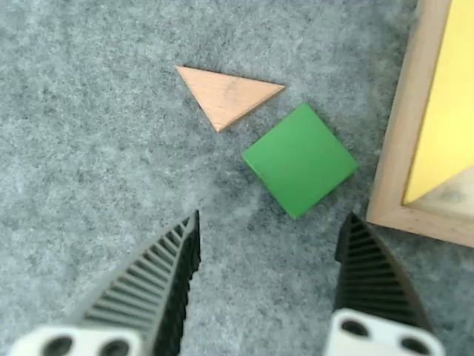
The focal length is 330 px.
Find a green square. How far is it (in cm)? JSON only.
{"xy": [301, 159], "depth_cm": 14.0}
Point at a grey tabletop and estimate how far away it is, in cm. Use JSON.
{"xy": [89, 170], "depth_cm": 15.9}
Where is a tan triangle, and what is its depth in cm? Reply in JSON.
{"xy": [227, 95], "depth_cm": 14.6}
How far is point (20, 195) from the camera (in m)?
0.165
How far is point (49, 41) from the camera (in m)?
0.164
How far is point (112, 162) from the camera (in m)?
0.158
